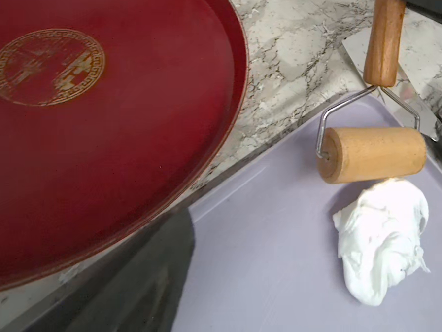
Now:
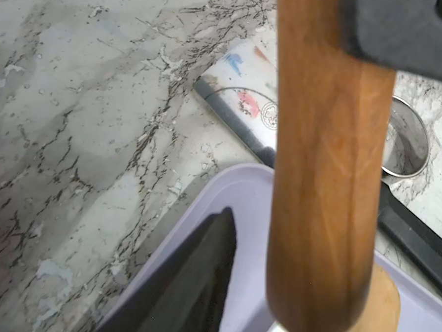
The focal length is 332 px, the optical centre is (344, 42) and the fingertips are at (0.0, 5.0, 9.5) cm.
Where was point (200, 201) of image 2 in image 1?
[338, 103]
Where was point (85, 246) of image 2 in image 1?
[279, 103]
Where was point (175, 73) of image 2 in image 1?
[329, 36]
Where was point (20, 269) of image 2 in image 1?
[252, 101]
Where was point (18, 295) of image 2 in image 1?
[251, 111]
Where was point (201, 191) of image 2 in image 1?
[337, 100]
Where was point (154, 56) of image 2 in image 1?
[319, 24]
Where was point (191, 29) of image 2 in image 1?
[340, 15]
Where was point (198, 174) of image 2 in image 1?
[337, 93]
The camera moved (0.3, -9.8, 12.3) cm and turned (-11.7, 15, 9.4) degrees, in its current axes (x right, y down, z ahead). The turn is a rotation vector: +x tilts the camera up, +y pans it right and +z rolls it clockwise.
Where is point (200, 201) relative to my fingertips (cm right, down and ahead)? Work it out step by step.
In image 1: (338, 103)
Lens distortion: small
With the camera's turn undone = (338, 103) rotated by (11.7, -15, -9.4) degrees = (254, 43)
Disparity in y = 43 - 201 = -158 px
Pixels from centre = 43 - 42 = 1 px
Depth = (focal length × move down - pixels from centre × move ahead) / disparity = (332 × (-9.8) - 1 × 12.3) / (-158) = (-3253.6 - 12.3) / (-158) = -3265.9 / (-158) = 20.7 cm
Right of the camera ≈ -9.0 cm
Down from the camera ≈ 9.3 cm
From the fingertips = (right, down, depth) - fingertips = (-9.0, 9.3, 20.7) - (0.0, 5.0, 9.5) = (-9.0, 4.3, 11.2) cm
Between the fingers? no
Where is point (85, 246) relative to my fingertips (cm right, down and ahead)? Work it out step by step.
In image 1: (279, 103)
Lens distortion: small
With the camera's turn undone = (279, 103) rotated by (11.7, -15, -9.4) degrees = (190, 55)
Disparity in y = 55 - 246 = -191 px
Pixels from centre = 55 - 42 = 13 px
Depth = (focal length × move down - pixels from centre × move ahead) / disparity = (332 × (-9.8) - 13 × 12.3) / (-191) = (-3253.6 - 159.9) / (-191) = -3413.5 / (-191) = 17.9 cm
Right of the camera ≈ -14.1 cm
Down from the camera ≈ 10.3 cm
From the fingertips = (right, down, depth) - fingertips = (-14.1, 10.3, 17.9) - (0.0, 5.0, 9.5) = (-14.1, 5.3, 8.4) cm
Between the fingers? no
